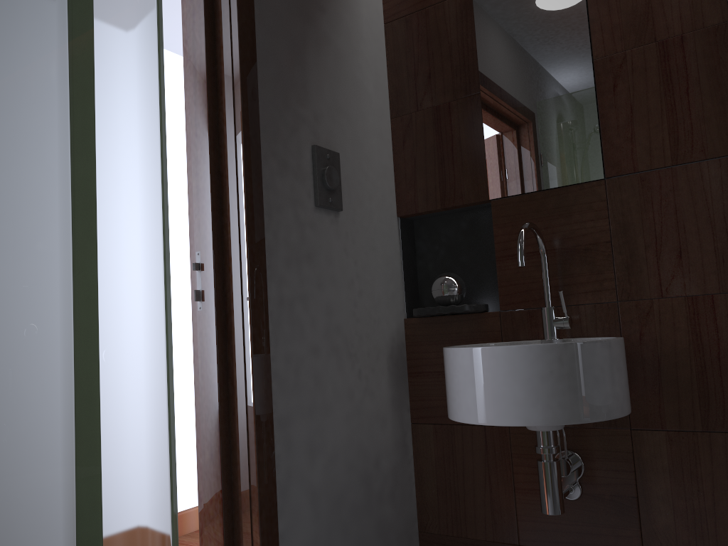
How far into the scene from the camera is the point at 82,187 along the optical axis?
0.27 metres

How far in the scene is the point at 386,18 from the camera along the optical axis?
204 cm

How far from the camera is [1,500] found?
23 cm

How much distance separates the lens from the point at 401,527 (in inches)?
71.1

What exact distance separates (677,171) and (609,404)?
62 centimetres

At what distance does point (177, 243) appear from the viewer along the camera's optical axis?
3244mm

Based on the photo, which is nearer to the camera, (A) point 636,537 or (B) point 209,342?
(B) point 209,342

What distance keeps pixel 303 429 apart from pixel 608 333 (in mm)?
804

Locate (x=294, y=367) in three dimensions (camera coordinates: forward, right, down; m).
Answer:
(1.50, -0.17, 0.23)

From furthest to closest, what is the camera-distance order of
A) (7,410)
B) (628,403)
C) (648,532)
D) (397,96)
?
(397,96) > (648,532) > (628,403) > (7,410)

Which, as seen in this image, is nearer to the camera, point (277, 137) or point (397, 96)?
point (277, 137)

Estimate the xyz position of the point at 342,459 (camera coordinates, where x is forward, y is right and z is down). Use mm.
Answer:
(1615, -56, 478)

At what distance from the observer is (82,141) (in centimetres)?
28

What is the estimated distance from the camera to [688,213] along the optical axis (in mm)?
1513

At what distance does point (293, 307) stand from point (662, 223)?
0.92 meters

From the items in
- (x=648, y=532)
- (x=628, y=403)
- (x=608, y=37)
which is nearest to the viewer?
(x=628, y=403)

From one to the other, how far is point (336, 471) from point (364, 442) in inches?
5.5

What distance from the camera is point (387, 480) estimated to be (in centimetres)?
177

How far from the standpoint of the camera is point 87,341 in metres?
0.27

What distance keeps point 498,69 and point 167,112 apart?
2057 millimetres

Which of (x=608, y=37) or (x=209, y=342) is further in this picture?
(x=608, y=37)

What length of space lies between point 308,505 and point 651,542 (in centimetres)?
83

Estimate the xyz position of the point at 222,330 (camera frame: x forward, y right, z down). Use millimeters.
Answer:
(1425, -321, 129)
